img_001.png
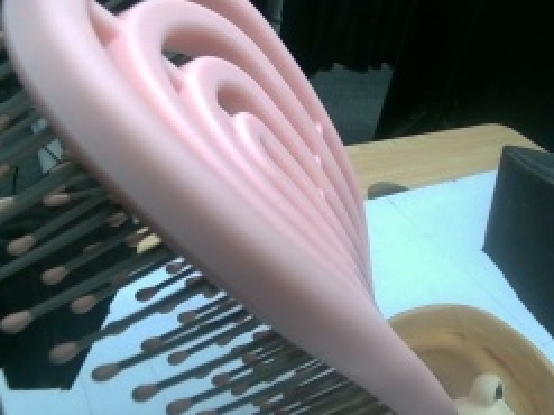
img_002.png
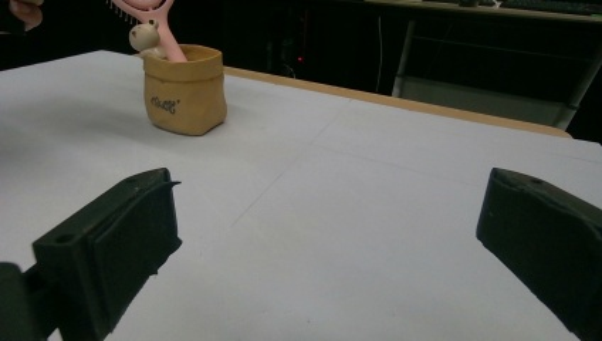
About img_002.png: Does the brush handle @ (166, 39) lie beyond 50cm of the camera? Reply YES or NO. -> NO
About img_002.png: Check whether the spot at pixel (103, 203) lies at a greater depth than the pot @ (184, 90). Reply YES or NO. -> NO
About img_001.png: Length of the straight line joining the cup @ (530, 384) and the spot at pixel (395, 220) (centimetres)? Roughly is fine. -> Looks like 19cm.
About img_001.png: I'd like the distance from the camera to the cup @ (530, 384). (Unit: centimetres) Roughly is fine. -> It's roughly 18cm from the lens.
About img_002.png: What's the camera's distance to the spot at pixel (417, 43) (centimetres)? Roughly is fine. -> About 152cm from the camera.
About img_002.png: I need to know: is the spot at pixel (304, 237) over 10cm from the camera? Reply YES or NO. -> YES
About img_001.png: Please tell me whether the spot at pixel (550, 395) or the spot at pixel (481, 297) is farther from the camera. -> The farther one is the spot at pixel (481, 297).
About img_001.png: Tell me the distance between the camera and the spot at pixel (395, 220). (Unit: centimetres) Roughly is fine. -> The spot at pixel (395, 220) sits about 36cm away.
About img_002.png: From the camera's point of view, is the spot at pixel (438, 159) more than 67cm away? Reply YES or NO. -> NO
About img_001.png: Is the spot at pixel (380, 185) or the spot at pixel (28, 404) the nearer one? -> Looks like the spot at pixel (28, 404).
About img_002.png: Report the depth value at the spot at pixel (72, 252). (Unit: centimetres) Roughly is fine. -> 5cm or so.
